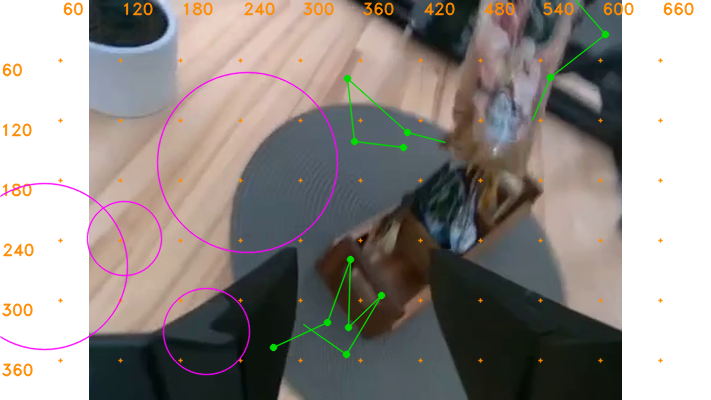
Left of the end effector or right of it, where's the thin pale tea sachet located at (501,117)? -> Right.
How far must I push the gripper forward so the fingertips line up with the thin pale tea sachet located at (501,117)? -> ~5.5 in.
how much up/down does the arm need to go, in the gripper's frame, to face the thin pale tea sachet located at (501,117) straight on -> 1.1 in up.
